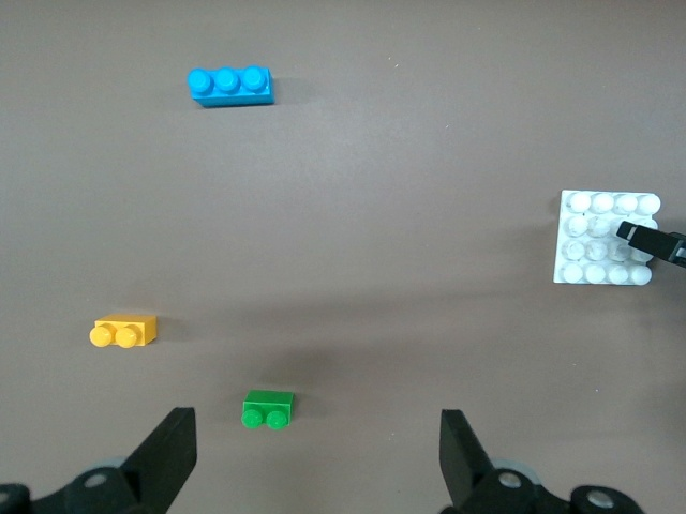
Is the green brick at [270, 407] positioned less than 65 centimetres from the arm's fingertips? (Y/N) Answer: Y.
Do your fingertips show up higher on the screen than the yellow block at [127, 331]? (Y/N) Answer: N.
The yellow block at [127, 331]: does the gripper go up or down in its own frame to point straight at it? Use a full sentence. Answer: For pointing at the yellow block at [127, 331], the required vertical shift in the end effector's frame is down.
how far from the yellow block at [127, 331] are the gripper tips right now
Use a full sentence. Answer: From the fingertips, the distance to the yellow block at [127, 331] comes to 43.9 centimetres.
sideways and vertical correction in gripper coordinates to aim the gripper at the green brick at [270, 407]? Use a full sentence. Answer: The sideways and vertical offset from the gripper's axis to the green brick at [270, 407] is 9.0 centimetres to the left and 16.2 centimetres down.
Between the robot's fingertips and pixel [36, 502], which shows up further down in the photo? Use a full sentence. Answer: Pixel [36, 502] is further down in the photo.
